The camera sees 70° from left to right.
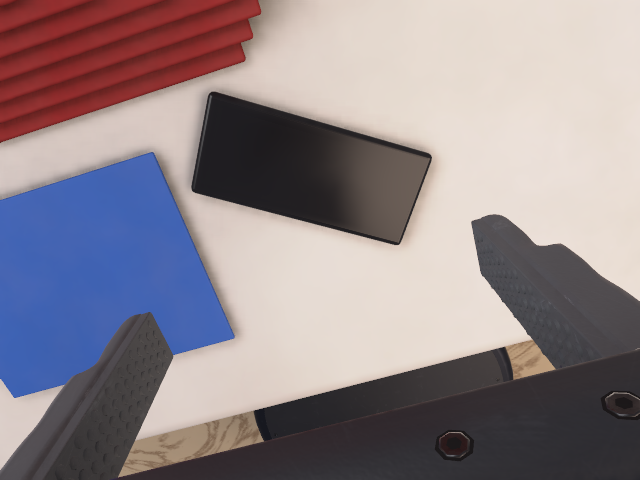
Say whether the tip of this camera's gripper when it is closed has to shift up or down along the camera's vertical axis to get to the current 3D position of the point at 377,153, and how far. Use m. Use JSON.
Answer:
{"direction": "up", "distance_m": 0.074}

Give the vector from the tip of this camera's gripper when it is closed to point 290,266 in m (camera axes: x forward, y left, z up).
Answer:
(0.178, 0.020, -0.002)

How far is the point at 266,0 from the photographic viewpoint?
0.27 meters

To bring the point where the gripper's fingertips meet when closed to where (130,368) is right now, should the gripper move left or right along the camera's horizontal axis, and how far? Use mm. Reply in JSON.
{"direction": "left", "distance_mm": 54}

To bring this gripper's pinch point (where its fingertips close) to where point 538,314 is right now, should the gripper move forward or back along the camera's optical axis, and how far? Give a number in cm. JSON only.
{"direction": "back", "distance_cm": 4.8}

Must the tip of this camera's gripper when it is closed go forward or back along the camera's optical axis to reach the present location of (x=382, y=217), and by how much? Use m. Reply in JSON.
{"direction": "forward", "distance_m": 0.156}

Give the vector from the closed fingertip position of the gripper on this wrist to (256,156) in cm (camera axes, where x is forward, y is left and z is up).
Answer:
(14.0, 3.9, 7.2)

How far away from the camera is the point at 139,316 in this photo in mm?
155

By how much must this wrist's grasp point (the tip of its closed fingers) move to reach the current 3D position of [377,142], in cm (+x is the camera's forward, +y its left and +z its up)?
(13.8, -3.9, 8.1)

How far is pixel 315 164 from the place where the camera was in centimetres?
29.7

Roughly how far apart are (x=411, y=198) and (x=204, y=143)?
141 millimetres

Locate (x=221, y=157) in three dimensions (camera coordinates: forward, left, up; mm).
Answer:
(295, 64, 54)

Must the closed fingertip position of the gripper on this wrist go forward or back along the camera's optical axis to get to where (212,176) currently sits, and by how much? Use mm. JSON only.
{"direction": "forward", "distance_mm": 144}

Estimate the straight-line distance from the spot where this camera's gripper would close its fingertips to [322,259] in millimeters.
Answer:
176

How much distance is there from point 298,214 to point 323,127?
0.198 ft

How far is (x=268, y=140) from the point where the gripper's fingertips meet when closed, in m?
0.16

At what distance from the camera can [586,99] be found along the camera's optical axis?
292 millimetres

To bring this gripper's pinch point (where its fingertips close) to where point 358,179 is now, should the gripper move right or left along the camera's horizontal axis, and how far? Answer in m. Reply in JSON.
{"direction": "right", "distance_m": 0.028}

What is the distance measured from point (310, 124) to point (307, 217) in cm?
6.2

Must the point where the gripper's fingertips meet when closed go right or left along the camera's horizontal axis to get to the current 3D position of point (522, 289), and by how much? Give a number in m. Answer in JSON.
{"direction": "right", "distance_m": 0.052}
